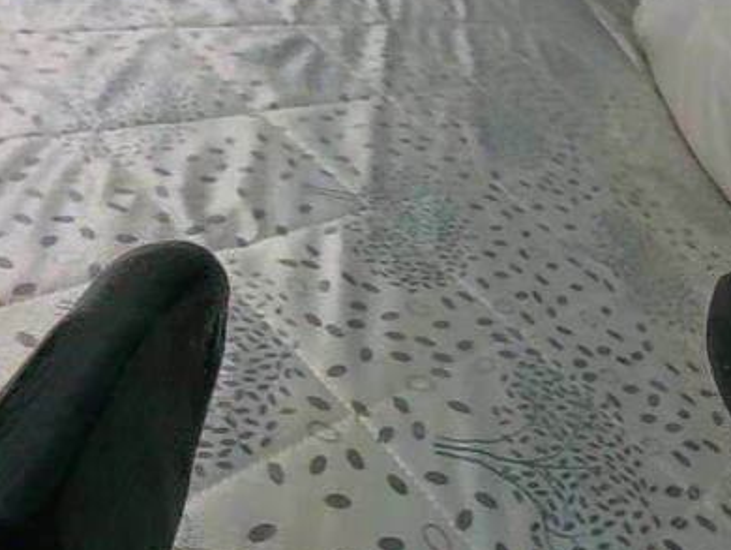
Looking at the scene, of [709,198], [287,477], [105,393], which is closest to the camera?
[105,393]

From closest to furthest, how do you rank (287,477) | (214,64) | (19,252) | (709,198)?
(287,477) < (19,252) < (214,64) < (709,198)

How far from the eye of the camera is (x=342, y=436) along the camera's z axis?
280 mm

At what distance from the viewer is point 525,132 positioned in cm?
53.4

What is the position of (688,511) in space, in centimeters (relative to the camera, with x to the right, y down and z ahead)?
(12.9, 9.4, 29.7)

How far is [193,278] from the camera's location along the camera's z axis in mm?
93

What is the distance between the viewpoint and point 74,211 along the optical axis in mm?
337

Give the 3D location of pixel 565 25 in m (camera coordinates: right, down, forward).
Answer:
(0.207, -0.258, 0.768)

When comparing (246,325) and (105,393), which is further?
(246,325)

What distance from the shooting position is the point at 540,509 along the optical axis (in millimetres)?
278

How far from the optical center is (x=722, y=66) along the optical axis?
0.60 m

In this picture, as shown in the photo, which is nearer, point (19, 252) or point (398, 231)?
point (19, 252)

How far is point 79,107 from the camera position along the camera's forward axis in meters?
0.40

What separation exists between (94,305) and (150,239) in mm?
263

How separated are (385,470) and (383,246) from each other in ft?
0.43

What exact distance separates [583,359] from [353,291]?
0.365 ft

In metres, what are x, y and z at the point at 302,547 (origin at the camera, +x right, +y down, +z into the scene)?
(-0.019, 0.085, 0.244)

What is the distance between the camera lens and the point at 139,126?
0.40 metres

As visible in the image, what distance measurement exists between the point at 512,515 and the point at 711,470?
10.5 centimetres

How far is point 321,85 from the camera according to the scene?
49.6 centimetres

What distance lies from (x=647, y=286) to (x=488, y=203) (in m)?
0.10

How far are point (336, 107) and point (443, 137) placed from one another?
0.07 m

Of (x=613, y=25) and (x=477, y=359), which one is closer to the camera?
(x=477, y=359)
